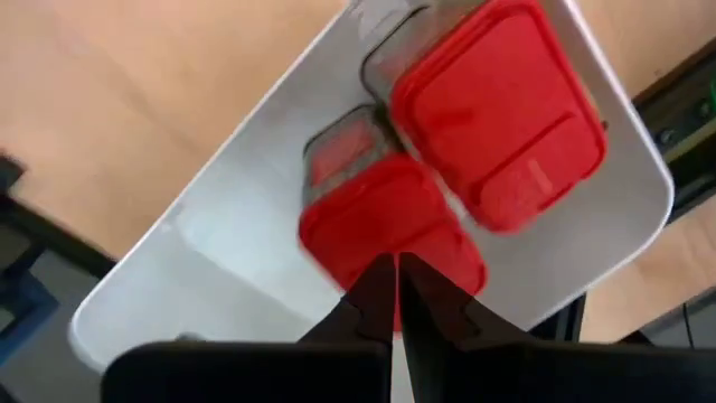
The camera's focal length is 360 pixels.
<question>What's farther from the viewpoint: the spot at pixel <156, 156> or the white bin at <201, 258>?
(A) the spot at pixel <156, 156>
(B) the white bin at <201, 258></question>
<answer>B</answer>
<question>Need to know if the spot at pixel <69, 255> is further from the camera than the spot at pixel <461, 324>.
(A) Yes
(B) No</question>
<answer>A</answer>
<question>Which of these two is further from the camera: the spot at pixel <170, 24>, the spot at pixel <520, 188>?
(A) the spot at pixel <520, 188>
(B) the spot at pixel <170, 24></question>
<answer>B</answer>
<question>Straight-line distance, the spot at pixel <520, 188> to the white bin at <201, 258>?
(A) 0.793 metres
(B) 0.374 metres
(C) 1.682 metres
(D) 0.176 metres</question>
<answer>D</answer>
